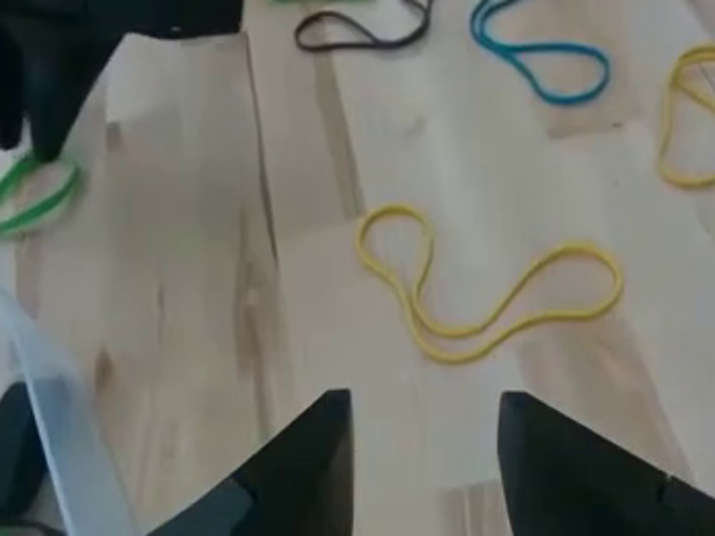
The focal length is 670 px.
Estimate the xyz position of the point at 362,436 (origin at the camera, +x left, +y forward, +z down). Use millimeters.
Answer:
(-2, 249, 64)

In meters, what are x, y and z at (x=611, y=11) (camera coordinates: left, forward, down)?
(-0.128, 0.339, -0.129)

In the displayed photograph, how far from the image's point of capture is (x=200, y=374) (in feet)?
0.912

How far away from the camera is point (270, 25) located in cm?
39.0

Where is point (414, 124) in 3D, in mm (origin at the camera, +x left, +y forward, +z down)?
(-28, 327, -69)

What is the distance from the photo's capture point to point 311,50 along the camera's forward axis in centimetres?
37.2

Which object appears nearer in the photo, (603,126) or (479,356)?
(479,356)

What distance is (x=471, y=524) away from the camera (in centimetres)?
22.3

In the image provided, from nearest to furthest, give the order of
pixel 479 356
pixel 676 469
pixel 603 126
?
pixel 676 469 < pixel 479 356 < pixel 603 126

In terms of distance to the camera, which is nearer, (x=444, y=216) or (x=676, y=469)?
(x=676, y=469)

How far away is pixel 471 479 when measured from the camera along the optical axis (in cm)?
23.1

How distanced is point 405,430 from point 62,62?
0.695 feet

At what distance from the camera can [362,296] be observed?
0.924ft

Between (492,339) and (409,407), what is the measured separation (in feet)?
0.137

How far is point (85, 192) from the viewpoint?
35.2 cm

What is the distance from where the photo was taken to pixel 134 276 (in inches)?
12.36

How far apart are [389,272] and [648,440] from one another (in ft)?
0.395

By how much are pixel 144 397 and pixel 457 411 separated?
5.13 inches

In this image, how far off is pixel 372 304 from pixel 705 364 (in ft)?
0.420

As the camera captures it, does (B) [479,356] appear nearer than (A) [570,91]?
Yes

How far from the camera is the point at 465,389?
0.250m

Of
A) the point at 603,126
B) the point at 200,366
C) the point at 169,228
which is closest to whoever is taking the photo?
the point at 200,366

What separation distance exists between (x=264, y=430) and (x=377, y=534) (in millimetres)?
61
